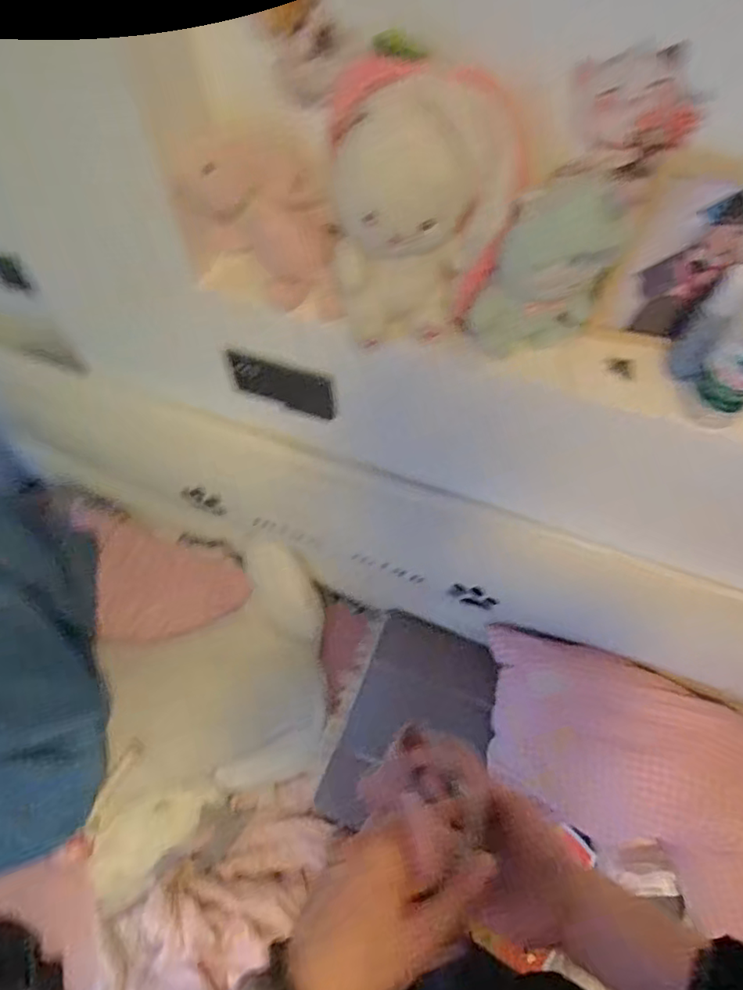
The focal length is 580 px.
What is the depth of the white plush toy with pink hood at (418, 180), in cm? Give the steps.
Opposite edges: (428, 57), (428, 337)
Real size ≈ 30.8 cm
Size in pixels = 337 - 57 = 280 px
Distance from the camera = focal length × real size / size in pixels = 580 × 30.8 / 280 = 63.8 cm
